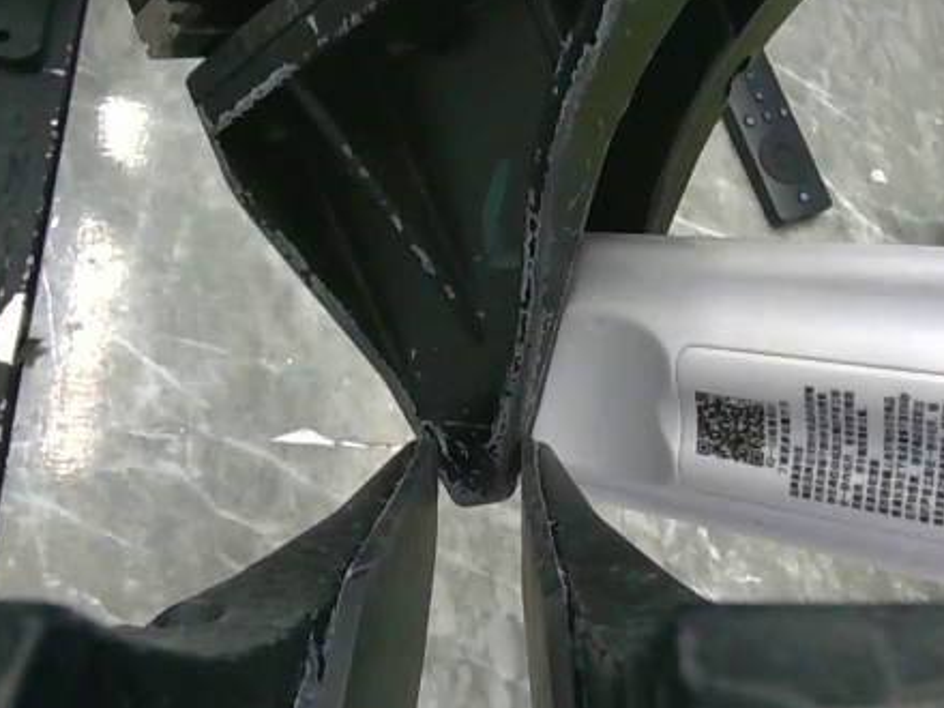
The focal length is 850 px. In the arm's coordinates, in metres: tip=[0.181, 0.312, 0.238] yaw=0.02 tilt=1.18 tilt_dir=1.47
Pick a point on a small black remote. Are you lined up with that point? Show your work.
Small black remote: at (777, 138)
Going straight down, the gripper lands at: (474, 464)
Error right in the picture ~ 0.222 m
Error up in the picture ~ 0.226 m
Picture right, in the arm's axes = (cos(yaw), sin(yaw)) = (cos(0.02), sin(0.02)) = (1.000, 0.020)
Picture up, in the arm's axes = (-sin(yaw), cos(yaw)) = (-0.020, 1.000)
Move = error right * picture right + error up * picture up = 0.222 * (1.000, 0.020) + 0.226 * (-0.020, 1.000) = (0.217, 0.230) m
Goal = tip + move = (0.181, 0.312) + (0.217, 0.230) = (0.398, 0.542) m
Distance to move = sqrt(0.217**2 + 0.230**2) = 0.316 m
Lined up (within 0.02 m)? 0.316 >= 0.02, so no
